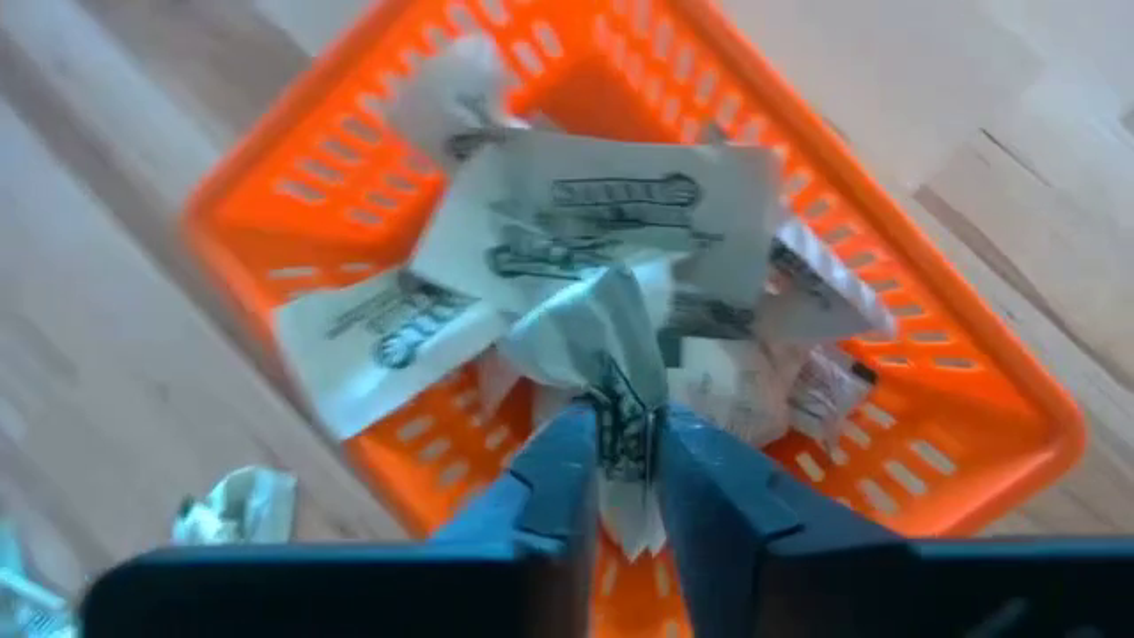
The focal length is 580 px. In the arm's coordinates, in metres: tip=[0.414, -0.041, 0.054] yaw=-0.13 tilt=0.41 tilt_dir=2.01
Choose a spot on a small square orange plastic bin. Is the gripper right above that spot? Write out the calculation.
Small square orange plastic bin: at (268, 178)
Going straight down, the gripper lands at: (638, 408)
Offset right in the picture ≈ -0.083 m
Offset up in the picture ≈ 0.051 m
Picture right, in the arm's axes = (cos(yaw), sin(yaw)) = (cos(-0.13), sin(-0.13)) = (0.992, -0.130)
Picture up, in the arm's axes = (-sin(yaw), cos(yaw)) = (0.130, 0.992)
Move = offset right × picture right + offset up × picture up = -0.083 × (0.992, -0.130) + 0.051 × (0.130, 0.992) = (-0.076, 0.061) m
Goal = tip + move = (0.414, -0.041) + (-0.076, 0.061) = (0.338, 0.020) m
Length of the move = √((-0.076)² + 0.061²) = 0.097 m
Lined up (within 0.02 m)? 0.097 ≥ 0.02, so no
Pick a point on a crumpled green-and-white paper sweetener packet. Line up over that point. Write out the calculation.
Crumpled green-and-white paper sweetener packet: at (612, 362)
Going straight down, the gripper lands at: (638, 408)
Offset right in the picture ≈ -0.005 m
Offset up in the picture ≈ 0.009 m
Picture right, in the arm's axes = (cos(yaw), sin(yaw)) = (cos(-0.13), sin(-0.13)) = (0.992, -0.130)
Picture up, in the arm's axes = (-sin(yaw), cos(yaw)) = (0.130, 0.992)
Move = offset right × picture right + offset up × picture up = -0.005 × (0.992, -0.130) + 0.009 × (0.130, 0.992) = (-0.004, 0.010) m
Goal = tip + move = (0.414, -0.041) + (-0.004, 0.010) = (0.410, -0.031) m
Length of the move = √((-0.004)² + 0.010²) = 0.011 m
Already lined up (within 0.02 m)? 0.011 < 0.02, so yes
